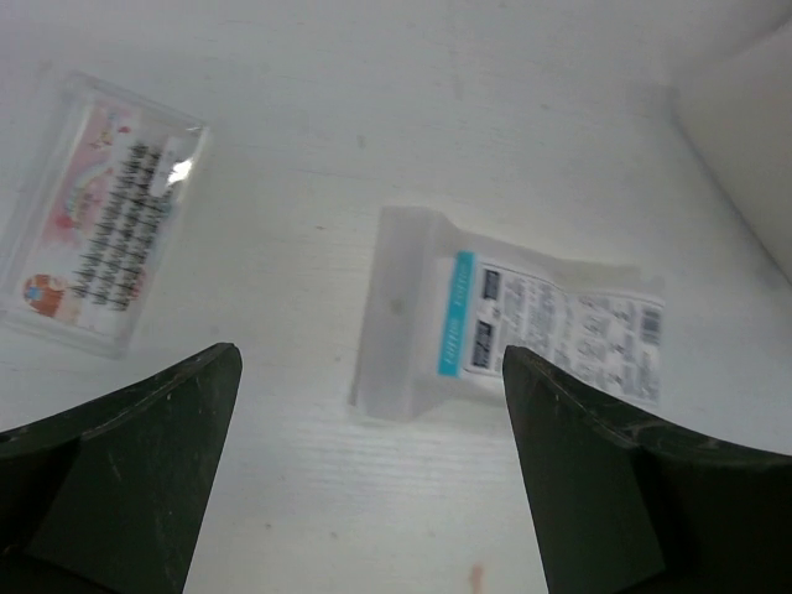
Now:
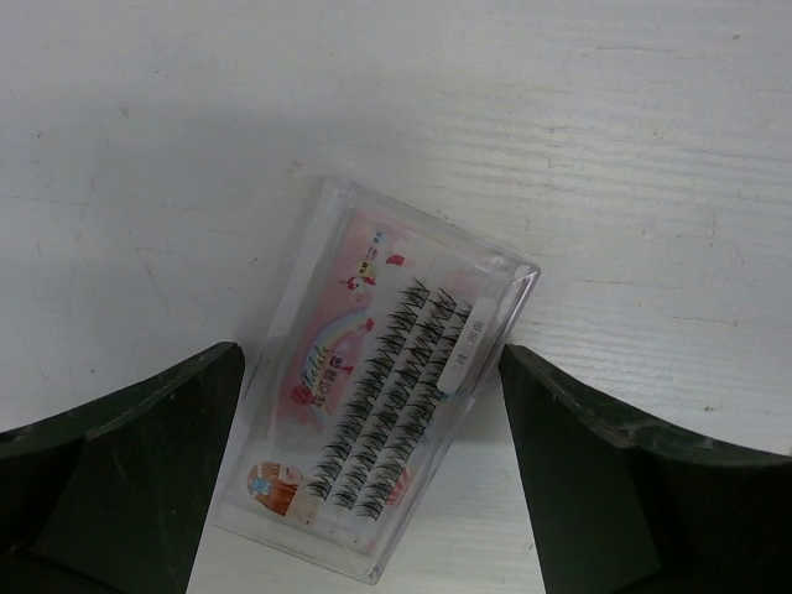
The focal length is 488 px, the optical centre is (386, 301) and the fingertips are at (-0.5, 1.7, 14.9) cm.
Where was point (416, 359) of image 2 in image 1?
[143, 192]
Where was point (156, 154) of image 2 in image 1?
out of view
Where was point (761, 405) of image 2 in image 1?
[352, 226]
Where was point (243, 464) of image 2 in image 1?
[18, 276]
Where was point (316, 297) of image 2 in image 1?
[72, 154]
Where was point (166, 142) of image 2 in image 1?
out of view
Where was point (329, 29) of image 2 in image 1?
out of view
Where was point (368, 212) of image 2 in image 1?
[104, 100]
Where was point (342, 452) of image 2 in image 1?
[95, 261]
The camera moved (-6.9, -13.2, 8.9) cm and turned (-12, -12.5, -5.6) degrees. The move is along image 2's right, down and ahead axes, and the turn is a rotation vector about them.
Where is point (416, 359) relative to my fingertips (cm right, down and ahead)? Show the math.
In image 1: (143, 192)
Lens distortion: small
With the camera's turn undone = (143, 192) rotated by (12, 12.5, 5.6) degrees = (268, 73)
Disparity in y = 73 - 359 = -286 px
Pixels from centre = 73 - 301 = -228 px
Depth = (focal length * move down - pixels from centre * move ahead) / disparity = (488 * (-13.2) - (-228) * 8.9) / (-286) = (-6441.6 - (-2029.2)) / (-286) = -4412.4 / (-286) = 15.4 cm
Right of the camera = (x - centre x) * depth / focal length = (416 - 386) * 15.4 / 488 = 0.9 cm
Down from the camera = (y - centre y) * depth / focal length = (359 - 301) * 15.4 / 488 = 1.8 cm
From the fingertips = (right, down, depth) - fingertips = (0.9, 1.8, 15.4) - (-0.5, 1.7, 14.9) = (1.4, 0.1, 0.5) cm
Would the fingertips close on that exact spot? yes
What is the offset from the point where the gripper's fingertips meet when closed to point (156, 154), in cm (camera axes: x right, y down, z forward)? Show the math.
In image 1: out of view, so can't triangulate
Depth by eye ≈ 14.1 cm
Right of the camera = (x - centre x) * depth / focal length = (156 - 386) * 14.1 / 488 = -6.6 cm
Down from the camera = (y - centre y) * depth / focal length = (154 - 301) * 14.1 / 488 = -4.2 cm
From the fingertips = (right, down, depth) - fingertips = (-6.6, -4.2, 14.1) - (-0.5, 1.7, 14.9) = (-6.1, -5.9, -0.8) cm
Would the fingertips close on that exact spot? no
